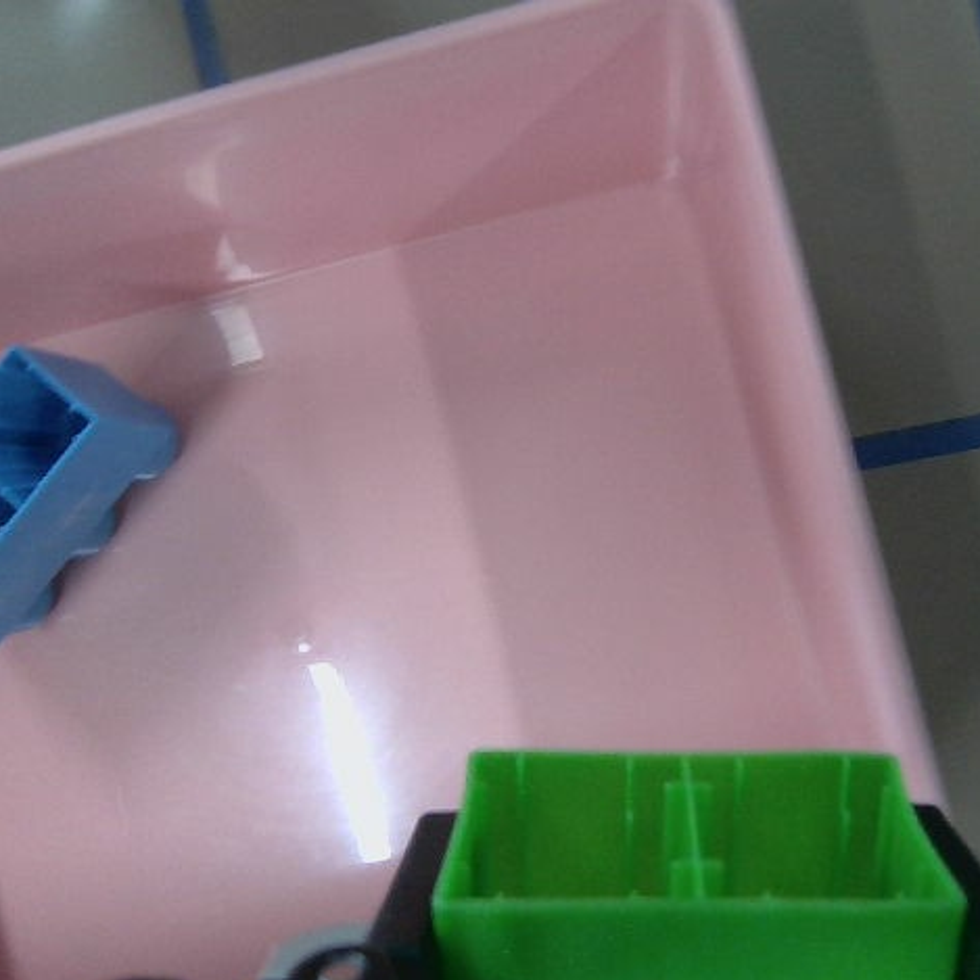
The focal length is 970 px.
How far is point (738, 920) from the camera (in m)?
0.12
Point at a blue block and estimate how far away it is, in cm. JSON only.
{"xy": [36, 460], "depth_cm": 26.4}
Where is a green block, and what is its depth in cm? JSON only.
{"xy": [763, 876], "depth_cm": 14.7}
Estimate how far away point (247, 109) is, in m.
0.21
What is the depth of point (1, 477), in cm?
24.8
